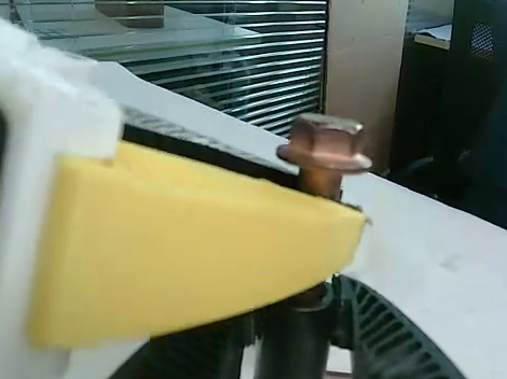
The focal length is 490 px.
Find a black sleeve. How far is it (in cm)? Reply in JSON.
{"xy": [290, 373], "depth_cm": 11.7}
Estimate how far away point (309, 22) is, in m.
1.274
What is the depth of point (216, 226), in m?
0.070
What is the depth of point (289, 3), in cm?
121.9
